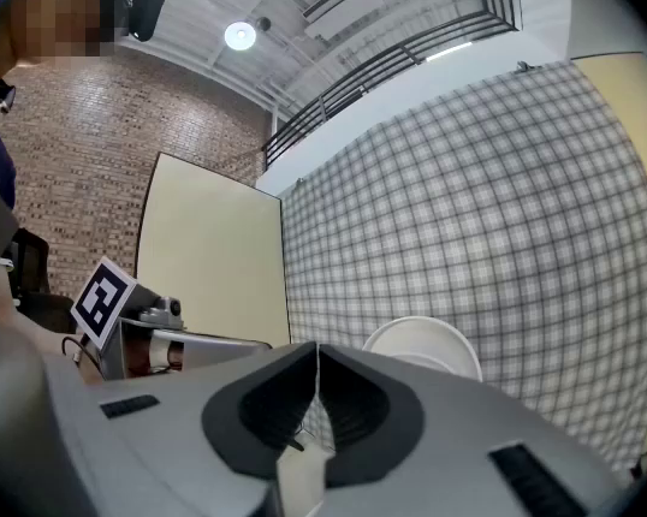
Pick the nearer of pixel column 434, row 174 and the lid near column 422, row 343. Closer: the lid near column 422, row 343
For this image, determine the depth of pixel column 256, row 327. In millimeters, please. 1013 millimeters or so.
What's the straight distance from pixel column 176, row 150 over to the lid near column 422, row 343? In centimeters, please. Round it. Roughly 306 centimeters.
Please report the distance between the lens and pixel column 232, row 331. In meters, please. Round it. Pixel column 232, row 331 sits about 0.89 meters away.
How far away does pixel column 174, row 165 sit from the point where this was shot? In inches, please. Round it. The depth is 29 inches.
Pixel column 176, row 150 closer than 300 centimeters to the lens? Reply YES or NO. YES.
